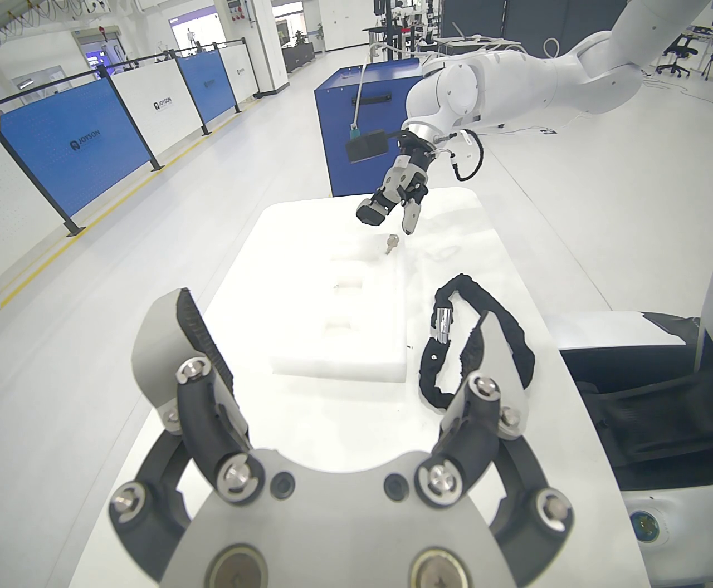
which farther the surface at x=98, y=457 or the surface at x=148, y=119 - The surface at x=148, y=119
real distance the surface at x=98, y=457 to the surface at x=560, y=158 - 11.4 ft
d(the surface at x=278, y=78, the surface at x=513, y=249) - 20.9 ft
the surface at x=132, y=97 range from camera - 10.4 ft
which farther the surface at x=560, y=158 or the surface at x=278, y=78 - The surface at x=278, y=78
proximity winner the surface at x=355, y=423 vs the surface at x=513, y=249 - The surface at x=355, y=423
